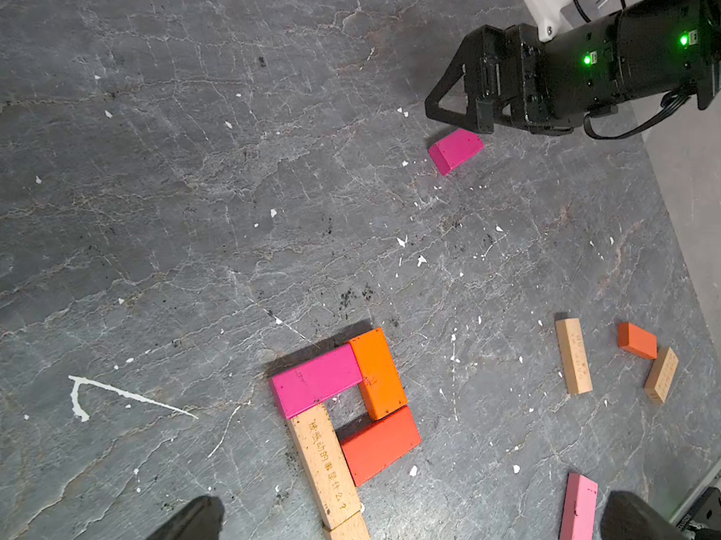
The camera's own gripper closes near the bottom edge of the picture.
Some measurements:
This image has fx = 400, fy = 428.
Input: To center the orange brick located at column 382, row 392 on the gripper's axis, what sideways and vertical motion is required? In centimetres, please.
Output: 2.4 cm left, then 10.8 cm down.
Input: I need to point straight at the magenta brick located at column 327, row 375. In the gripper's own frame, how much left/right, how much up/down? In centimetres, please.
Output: 6.2 cm left, then 8.5 cm down.
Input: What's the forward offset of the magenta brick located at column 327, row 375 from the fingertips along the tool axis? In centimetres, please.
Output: 16.8 cm.
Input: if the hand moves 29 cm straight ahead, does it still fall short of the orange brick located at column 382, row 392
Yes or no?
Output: No.
